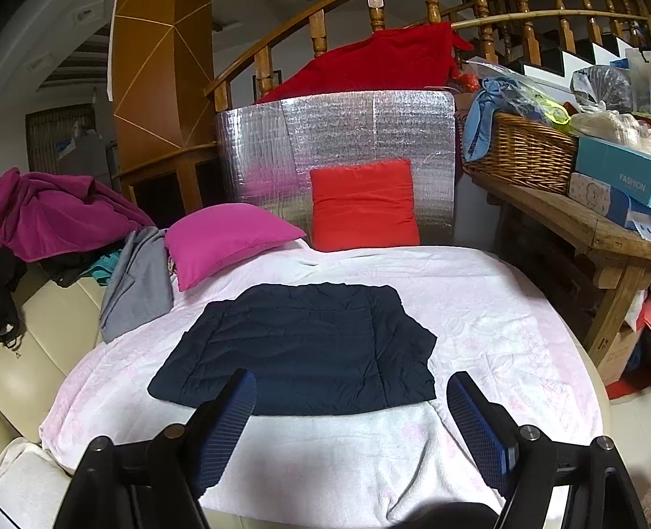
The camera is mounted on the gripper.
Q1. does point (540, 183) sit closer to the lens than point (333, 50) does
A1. yes

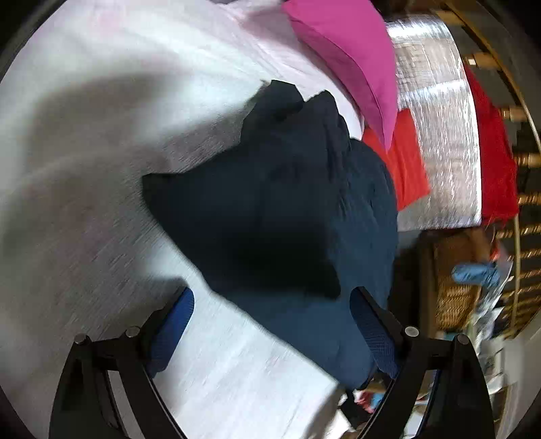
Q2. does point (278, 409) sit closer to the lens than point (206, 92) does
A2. no

